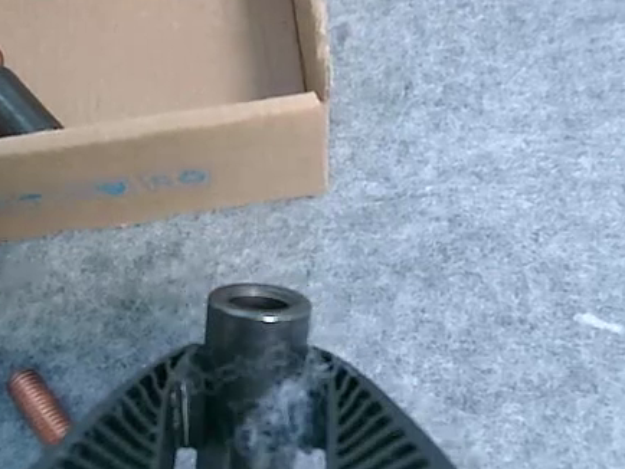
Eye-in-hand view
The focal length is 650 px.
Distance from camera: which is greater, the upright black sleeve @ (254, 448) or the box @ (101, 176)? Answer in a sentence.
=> Between the upright black sleeve @ (254, 448) and the box @ (101, 176), the one lying at greater depth is the box.
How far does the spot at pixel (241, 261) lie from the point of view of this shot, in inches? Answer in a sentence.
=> From the viewpoint of this photo, the spot at pixel (241, 261) is 7.8 inches away.
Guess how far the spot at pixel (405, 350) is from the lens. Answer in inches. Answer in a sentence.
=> In camera coordinates, the spot at pixel (405, 350) has a depth of 7.4 inches.
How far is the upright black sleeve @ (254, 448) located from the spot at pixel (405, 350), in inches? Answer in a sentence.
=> The upright black sleeve @ (254, 448) and the spot at pixel (405, 350) sit about 3.4 inches from each other.
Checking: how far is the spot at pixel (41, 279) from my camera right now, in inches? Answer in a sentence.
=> The spot at pixel (41, 279) sits 7.9 inches from the camera.
